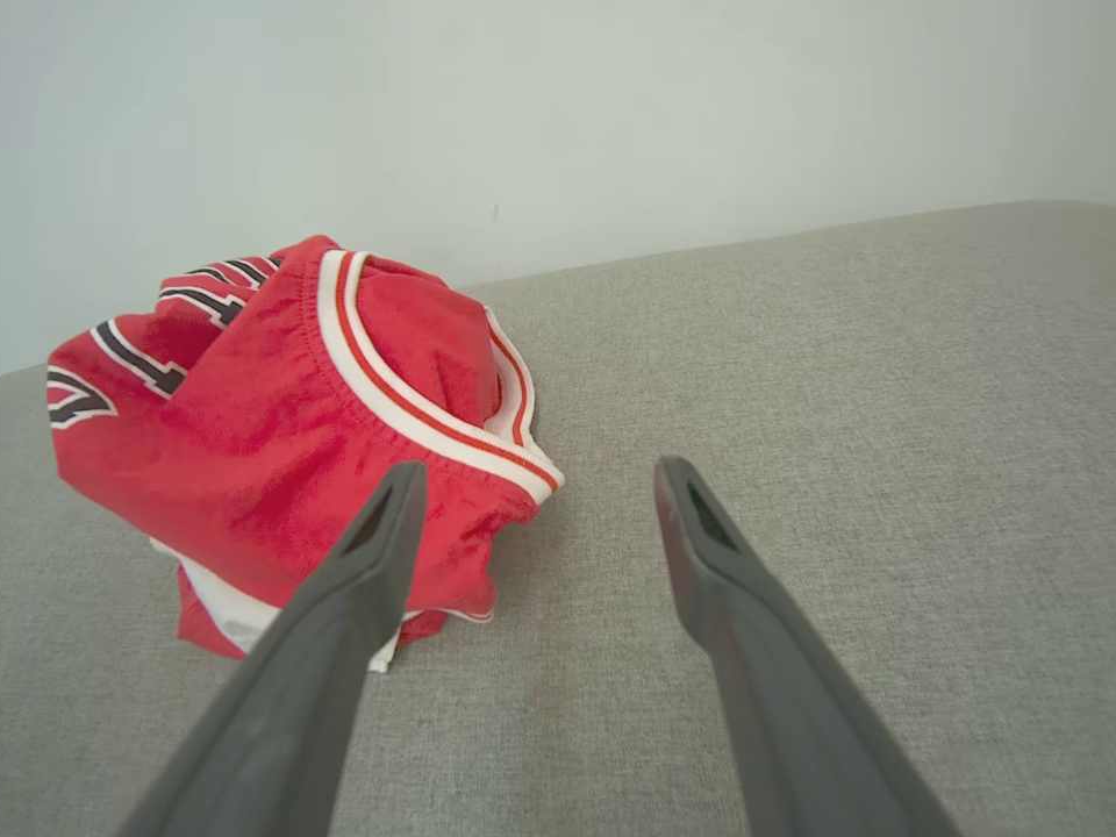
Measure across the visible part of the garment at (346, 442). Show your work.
True size ≈ 17.4 cm
Edges: (108, 509), (533, 390)
Size in pixels = √((533 − 108)² + (509 − 390)²) = 441 px
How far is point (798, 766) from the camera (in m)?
0.062
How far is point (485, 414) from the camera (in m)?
0.239
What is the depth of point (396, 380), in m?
0.206
